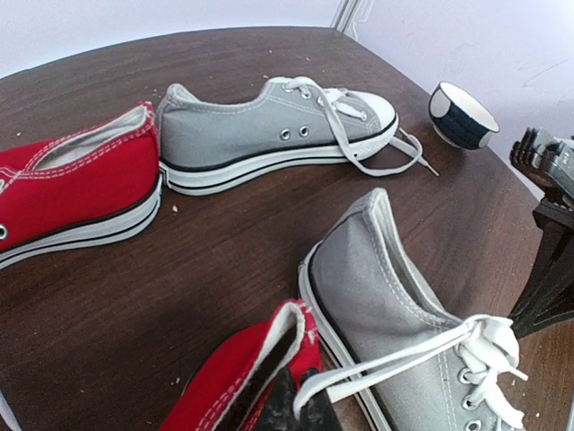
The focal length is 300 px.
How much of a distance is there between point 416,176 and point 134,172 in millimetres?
279

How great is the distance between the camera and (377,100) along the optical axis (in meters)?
0.29

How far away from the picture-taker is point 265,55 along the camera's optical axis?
1.241ft

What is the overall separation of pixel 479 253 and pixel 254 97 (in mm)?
292

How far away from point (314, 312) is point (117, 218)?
0.416 ft

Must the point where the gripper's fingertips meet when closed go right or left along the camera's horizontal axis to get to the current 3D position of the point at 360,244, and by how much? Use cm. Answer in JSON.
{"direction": "right", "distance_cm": 3.2}

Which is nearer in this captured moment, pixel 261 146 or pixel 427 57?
pixel 261 146

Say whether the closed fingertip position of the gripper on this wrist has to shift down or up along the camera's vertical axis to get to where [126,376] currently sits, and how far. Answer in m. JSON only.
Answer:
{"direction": "down", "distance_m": 0.028}

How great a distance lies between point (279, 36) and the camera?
44.0cm

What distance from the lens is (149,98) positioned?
256mm

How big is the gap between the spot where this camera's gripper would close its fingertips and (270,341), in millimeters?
17

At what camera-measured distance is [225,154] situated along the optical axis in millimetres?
192

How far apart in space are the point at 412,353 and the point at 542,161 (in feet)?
0.38

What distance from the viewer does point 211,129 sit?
17.5 cm

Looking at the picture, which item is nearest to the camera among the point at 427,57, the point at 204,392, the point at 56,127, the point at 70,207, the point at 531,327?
the point at 204,392

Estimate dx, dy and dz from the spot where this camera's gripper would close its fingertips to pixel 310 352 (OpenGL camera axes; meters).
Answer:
(0.004, 0.008, -0.007)

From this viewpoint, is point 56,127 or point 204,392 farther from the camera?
point 56,127

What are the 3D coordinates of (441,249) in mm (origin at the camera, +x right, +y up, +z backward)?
(138, -23, -261)

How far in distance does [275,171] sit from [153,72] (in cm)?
19.3

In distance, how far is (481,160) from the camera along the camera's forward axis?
1.361 feet

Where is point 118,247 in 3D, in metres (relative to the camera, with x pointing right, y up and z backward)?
(-0.112, -0.014, -0.169)

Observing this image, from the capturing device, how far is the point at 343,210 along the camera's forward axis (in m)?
0.25

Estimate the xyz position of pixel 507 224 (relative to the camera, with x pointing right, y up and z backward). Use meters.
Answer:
(0.281, -0.001, -0.333)

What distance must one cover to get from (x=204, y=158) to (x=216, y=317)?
0.10 m

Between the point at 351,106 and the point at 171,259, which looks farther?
the point at 351,106

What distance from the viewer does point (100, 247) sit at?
164 mm

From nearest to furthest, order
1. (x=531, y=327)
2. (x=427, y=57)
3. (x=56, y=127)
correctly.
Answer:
(x=531, y=327), (x=56, y=127), (x=427, y=57)
